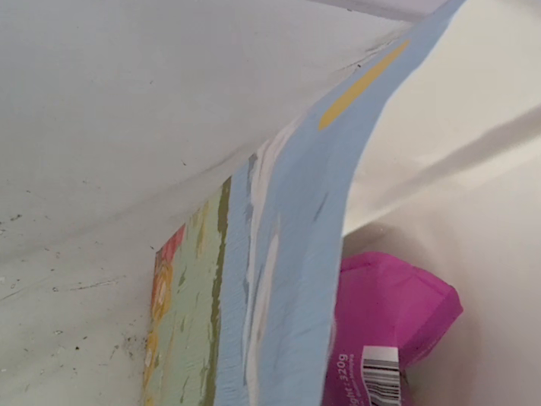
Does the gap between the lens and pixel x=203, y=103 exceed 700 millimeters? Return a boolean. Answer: False
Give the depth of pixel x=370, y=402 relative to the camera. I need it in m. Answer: 0.221
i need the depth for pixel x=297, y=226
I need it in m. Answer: 0.112
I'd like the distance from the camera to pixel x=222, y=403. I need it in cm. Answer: 15.6
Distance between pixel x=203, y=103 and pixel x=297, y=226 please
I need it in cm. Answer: 33.2
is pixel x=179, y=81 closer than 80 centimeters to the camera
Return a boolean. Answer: True
